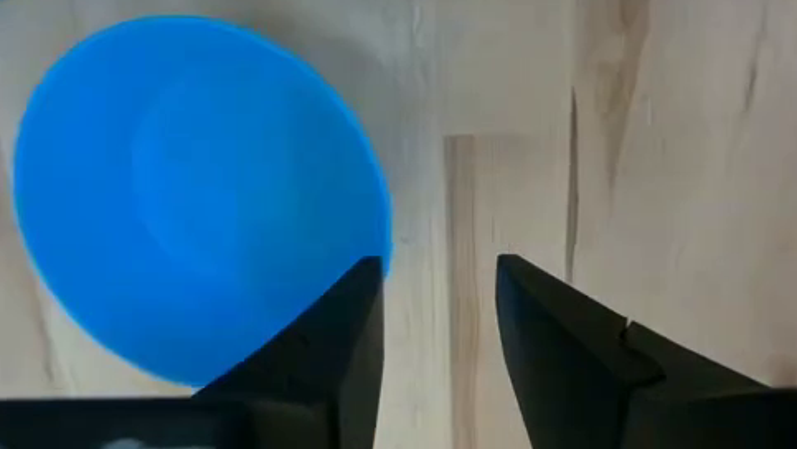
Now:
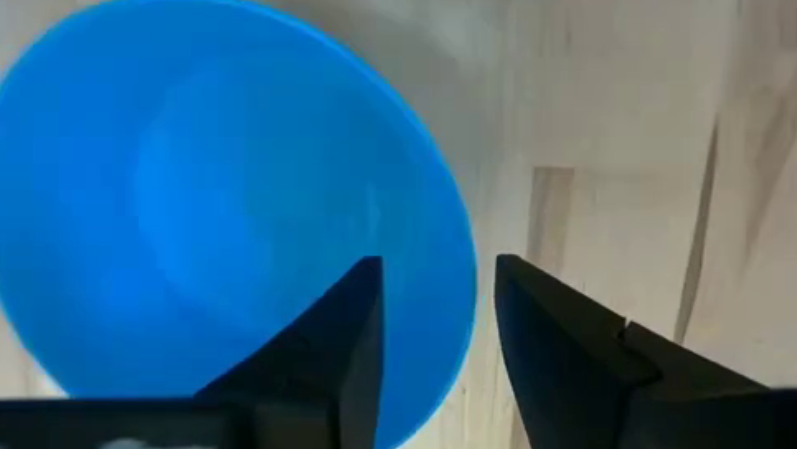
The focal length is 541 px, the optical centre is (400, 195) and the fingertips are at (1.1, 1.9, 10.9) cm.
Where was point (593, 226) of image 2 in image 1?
[494, 178]
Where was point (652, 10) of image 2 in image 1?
[517, 12]
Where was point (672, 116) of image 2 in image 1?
[541, 88]
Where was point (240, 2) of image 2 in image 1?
[213, 19]
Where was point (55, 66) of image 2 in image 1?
[73, 81]
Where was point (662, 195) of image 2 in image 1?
[541, 149]
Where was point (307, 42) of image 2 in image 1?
[264, 47]
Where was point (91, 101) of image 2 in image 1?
[100, 107]
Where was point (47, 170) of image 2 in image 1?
[65, 168]
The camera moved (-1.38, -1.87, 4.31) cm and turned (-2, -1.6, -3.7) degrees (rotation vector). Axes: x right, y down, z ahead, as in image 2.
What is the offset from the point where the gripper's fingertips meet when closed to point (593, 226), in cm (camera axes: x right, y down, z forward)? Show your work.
Same point in image 1: (494, 178)
Lens distortion: small
Without the rotation = (494, 178) rotated by (2, 1.6, 3.7) degrees = (511, 166)
Disparity in x = 511 - 593 = -82 px
Pixels from centre = 511 - 400 = 111 px
Depth = (focal length * move right - pixels from centre * move ahead) / disparity = (541 * (-1.38) - 111 * 4.31) / (-82) = (-746.58 - 478.41) / (-82) = -1224.99 / (-82) = 14.9 cm
Right of the camera = (x - centre x) * depth / focal length = (593 - 400) * 14.9 / 541 = 5.3 cm
Down from the camera = (y - centre y) * depth / focal length = (226 - 195) * 14.9 / 541 = 0.9 cm
Offset = (right, down, depth) - fingertips = (5.3, 0.9, 14.9) - (1.1, 1.9, 10.9) = (4.2, -1.0, 4.0) cm
Would closing now pinch that exact spot? no
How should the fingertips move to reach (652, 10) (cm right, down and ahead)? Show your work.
Same point in image 1: (517, 12)
Lens distortion: small
Without the rotation = (517, 12) rotated by (2, 1.6, 3.7) degrees = (547, -2)
Disparity in x = 547 - 652 = -105 px
Pixels from centre = 547 - 400 = 147 px
Depth = (focal length * move right - pixels from centre * move ahead) / disparity = (541 * (-1.38) - 147 * 4.31) / (-105) = (-746.58 - 633.57) / (-105) = -1380.15 / (-105) = 13.1 cm
Right of the camera = (x - centre x) * depth / focal length = (652 - 400) * 13.1 / 541 = 6.1 cm
Down from the camera = (y - centre y) * depth / focal length = (10 - 195) * 13.1 / 541 = -4.5 cm
Offset = (right, down, depth) - fingertips = (6.1, -4.5, 13.1) - (1.1, 1.9, 10.9) = (5.0, -6.4, 2.2) cm
Would closing now pinch that exact spot? no
